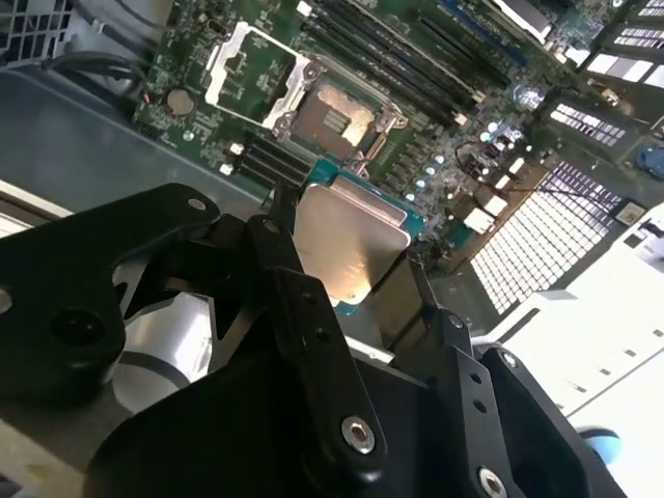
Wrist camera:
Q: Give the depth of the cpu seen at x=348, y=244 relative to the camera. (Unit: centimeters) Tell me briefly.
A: The cpu seen at x=348, y=244 sits 14.3 centimeters from the camera.
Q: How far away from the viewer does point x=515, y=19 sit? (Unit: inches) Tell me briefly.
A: Point x=515, y=19 has a depth from the camera of 9.4 inches.
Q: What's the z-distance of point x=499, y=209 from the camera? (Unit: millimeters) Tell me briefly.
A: The distance from the camera to point x=499, y=209 is 350 millimeters.
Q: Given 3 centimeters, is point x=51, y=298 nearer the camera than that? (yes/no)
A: No
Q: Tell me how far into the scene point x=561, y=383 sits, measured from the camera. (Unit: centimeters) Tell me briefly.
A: Point x=561, y=383 sits 55.0 centimeters from the camera.
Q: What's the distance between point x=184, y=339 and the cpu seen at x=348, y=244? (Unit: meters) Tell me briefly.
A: The distance of point x=184, y=339 from the cpu seen at x=348, y=244 is about 0.310 meters.
